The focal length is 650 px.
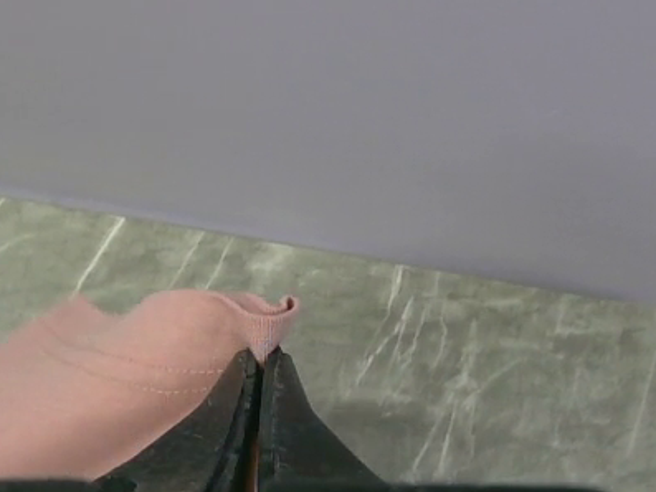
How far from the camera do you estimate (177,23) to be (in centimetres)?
22.4

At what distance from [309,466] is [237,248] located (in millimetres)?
293

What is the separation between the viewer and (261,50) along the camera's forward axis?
233 mm

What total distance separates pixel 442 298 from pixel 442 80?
0.545 ft

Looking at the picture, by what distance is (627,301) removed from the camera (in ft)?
1.29

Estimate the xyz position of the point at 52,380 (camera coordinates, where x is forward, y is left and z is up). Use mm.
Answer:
(312, 138, -67)

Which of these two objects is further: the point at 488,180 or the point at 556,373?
the point at 556,373

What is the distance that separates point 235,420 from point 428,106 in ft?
0.59

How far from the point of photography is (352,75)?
24.1 cm

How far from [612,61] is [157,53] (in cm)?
15.7

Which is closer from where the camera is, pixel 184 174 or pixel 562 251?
pixel 184 174

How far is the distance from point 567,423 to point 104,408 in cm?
24.5

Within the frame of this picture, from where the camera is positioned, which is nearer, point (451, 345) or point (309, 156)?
point (309, 156)

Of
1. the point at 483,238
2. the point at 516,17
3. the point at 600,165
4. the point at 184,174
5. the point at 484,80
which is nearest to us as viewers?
the point at 516,17

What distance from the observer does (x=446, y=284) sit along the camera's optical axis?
38.0cm

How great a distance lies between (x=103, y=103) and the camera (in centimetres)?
27.4

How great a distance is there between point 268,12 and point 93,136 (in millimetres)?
125

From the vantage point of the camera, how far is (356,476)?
0.08 meters

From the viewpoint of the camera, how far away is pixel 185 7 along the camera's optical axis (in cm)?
21.7

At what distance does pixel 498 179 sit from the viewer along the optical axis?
0.29m

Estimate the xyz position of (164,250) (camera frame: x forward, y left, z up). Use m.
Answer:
(0.361, 0.092, -0.002)

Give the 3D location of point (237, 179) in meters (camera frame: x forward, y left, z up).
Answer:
(0.321, 0.045, 0.033)

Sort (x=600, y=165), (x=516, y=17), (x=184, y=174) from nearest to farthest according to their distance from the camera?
(x=516, y=17), (x=600, y=165), (x=184, y=174)
